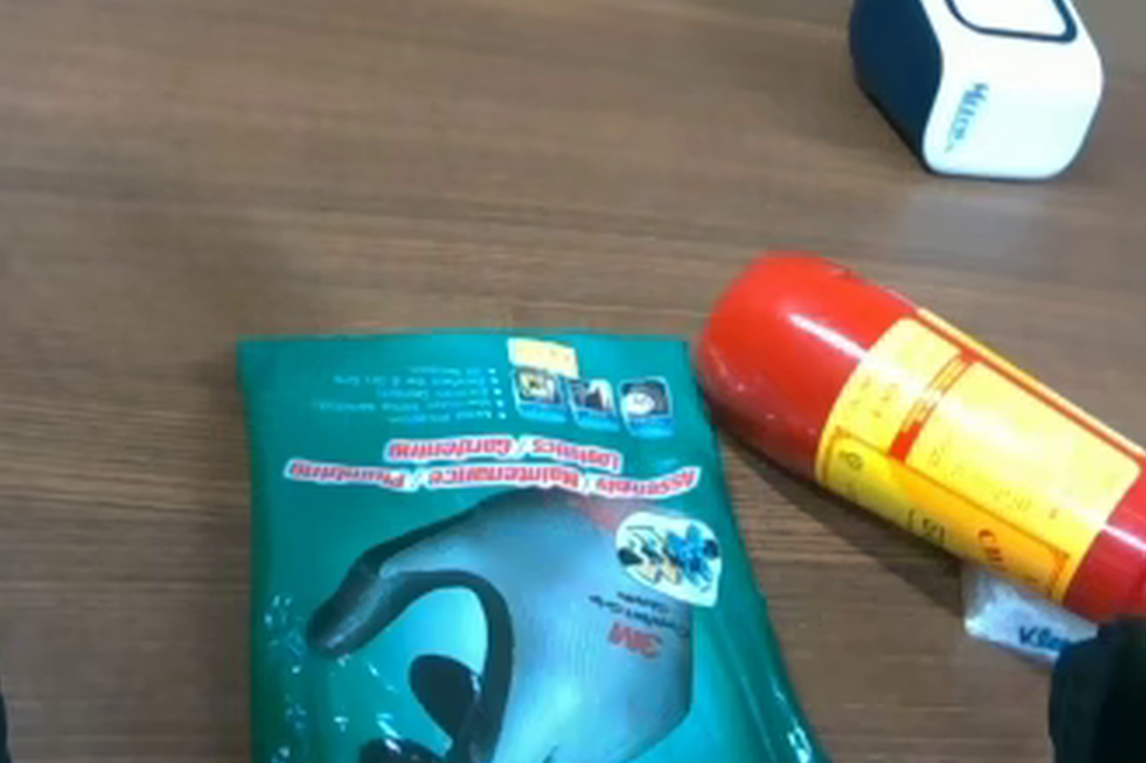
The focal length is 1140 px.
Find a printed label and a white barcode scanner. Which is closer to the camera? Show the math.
Printed label: pixel (956, 451), depth ≈ 29.7 cm
White barcode scanner: pixel (973, 47), depth ≈ 50.6 cm
Comparison: 29.7 < 50.6
Closer to the camera: printed label
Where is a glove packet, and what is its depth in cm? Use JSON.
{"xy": [531, 736], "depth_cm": 24.4}
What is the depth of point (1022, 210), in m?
0.523
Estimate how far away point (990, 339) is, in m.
0.434
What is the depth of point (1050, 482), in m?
0.285
